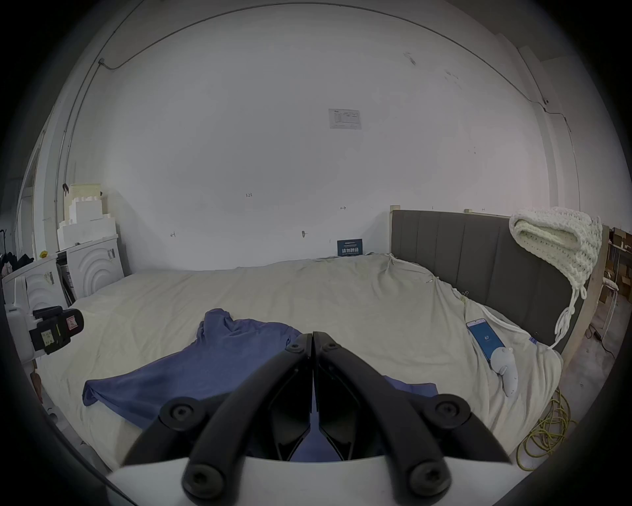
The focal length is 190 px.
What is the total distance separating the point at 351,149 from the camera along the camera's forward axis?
1.120 meters

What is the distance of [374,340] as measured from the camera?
1.409ft

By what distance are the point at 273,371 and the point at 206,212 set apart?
4.343 feet

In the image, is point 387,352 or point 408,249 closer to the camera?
point 387,352

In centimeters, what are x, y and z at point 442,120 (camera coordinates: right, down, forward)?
(107.9, -113.8, 108.3)

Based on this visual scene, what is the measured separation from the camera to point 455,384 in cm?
24.3

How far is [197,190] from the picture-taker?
1.078m

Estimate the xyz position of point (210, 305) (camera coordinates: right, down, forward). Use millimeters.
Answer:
(-411, 199, 633)

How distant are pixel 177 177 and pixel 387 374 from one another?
1.573 meters

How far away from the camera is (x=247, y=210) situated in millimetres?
1150

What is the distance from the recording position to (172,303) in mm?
621

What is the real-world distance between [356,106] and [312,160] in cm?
54.0

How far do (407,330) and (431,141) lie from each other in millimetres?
1461

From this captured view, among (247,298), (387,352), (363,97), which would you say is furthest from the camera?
(363,97)

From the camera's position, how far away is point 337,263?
1.067 metres

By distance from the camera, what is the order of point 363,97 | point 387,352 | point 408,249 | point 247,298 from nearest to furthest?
point 387,352 → point 247,298 → point 408,249 → point 363,97

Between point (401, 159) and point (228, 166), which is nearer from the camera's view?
point (228, 166)

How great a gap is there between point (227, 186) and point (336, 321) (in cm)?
107.3

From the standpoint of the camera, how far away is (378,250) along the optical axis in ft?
4.226

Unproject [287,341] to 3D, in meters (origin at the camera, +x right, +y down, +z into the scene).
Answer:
(-0.073, 0.221, 0.433)

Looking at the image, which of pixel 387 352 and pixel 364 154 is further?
pixel 364 154

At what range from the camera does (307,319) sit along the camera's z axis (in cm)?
54.9

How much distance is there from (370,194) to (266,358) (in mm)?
1147
